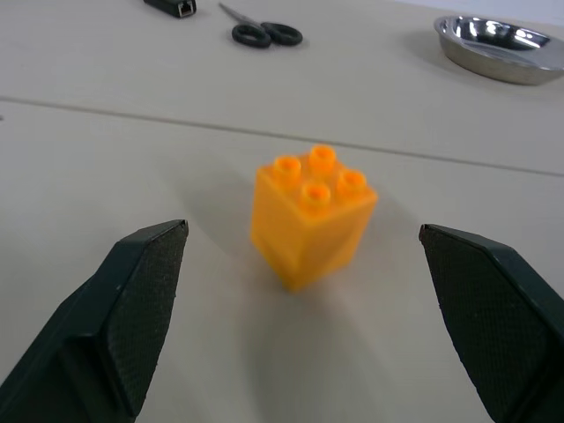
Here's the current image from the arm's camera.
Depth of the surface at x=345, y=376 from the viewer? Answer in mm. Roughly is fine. The surface at x=345, y=376 sits about 114 mm away.
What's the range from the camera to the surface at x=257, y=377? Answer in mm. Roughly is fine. 111 mm, roughly.
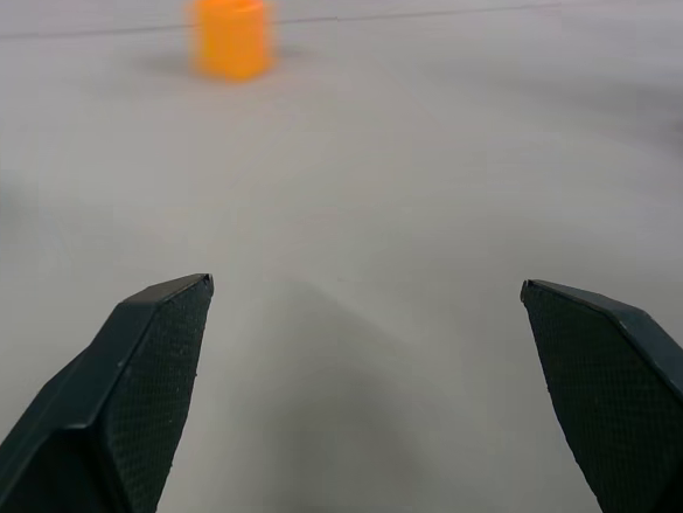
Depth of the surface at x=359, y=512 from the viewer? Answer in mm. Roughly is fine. The surface at x=359, y=512 sits about 95 mm away.
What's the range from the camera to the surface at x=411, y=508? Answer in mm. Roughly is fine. 94 mm, roughly.
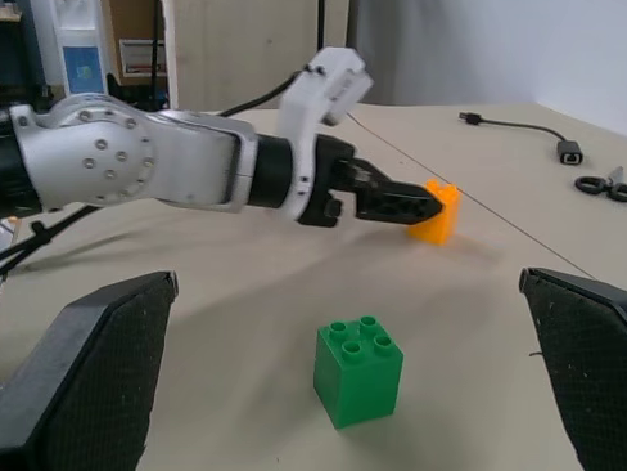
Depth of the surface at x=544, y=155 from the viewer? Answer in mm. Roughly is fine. The surface at x=544, y=155 sits about 655 mm away.
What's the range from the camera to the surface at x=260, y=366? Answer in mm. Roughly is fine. 274 mm, roughly.
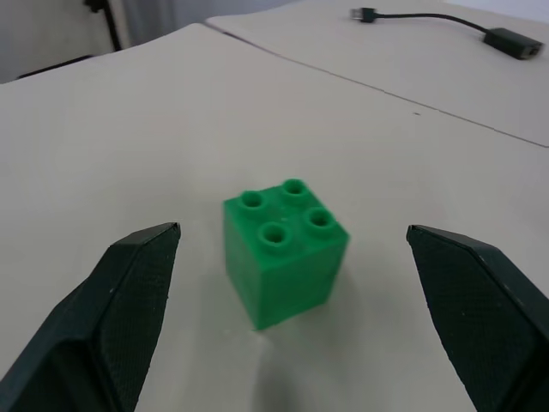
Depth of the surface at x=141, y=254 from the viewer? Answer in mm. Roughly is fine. The surface at x=141, y=254 sits about 73 mm away.
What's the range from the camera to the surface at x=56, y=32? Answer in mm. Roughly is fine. 801 mm, roughly.
